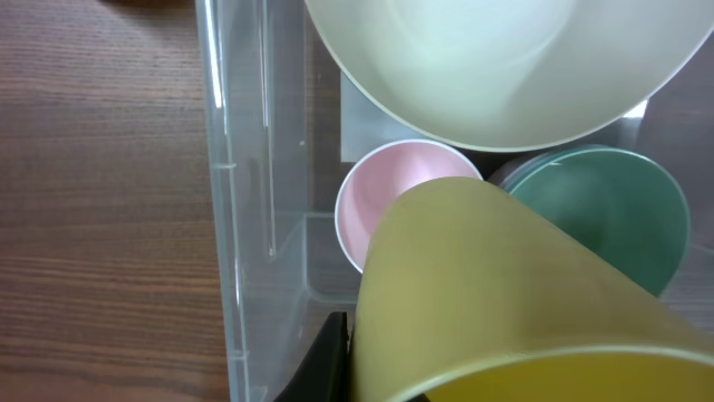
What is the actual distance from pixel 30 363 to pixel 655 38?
507mm

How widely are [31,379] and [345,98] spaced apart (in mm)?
367

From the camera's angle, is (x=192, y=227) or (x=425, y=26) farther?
(x=192, y=227)

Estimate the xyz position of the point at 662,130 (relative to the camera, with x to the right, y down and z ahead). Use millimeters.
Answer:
(216, -51, 253)

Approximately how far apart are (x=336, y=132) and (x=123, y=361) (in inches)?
10.72

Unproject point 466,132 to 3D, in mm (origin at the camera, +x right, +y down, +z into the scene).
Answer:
(58, -37, 193)

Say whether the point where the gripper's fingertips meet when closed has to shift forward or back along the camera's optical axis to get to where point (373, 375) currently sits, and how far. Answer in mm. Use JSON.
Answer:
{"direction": "back", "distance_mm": 31}

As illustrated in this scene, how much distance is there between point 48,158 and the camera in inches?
10.33

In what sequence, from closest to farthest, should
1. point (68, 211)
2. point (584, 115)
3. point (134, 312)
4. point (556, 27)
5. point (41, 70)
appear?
point (584, 115), point (556, 27), point (41, 70), point (68, 211), point (134, 312)

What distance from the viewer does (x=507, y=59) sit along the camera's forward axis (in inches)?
8.81

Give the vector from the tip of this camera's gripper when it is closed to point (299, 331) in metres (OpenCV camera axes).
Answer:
(-0.047, 0.074, 0.207)

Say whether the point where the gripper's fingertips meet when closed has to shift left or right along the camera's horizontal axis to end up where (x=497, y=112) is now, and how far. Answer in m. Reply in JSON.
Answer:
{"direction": "right", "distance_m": 0.082}

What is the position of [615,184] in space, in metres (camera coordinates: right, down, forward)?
(0.169, -0.011, 0.236)

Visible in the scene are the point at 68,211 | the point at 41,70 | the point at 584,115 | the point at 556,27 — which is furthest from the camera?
the point at 68,211

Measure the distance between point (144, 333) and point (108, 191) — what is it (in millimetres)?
124

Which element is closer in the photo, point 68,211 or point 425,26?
point 425,26

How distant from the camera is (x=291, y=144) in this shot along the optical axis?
0.848 ft

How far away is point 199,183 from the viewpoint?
267 mm

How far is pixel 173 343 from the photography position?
0.31m

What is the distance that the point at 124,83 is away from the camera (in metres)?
0.25

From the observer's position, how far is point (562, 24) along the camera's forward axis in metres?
0.21

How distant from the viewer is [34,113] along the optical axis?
0.832 feet

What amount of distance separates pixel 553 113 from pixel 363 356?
180 millimetres

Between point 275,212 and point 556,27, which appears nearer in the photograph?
point 556,27

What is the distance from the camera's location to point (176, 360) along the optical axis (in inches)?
12.27

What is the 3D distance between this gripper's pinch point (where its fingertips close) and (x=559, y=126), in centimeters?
15.6

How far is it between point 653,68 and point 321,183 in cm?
20.1
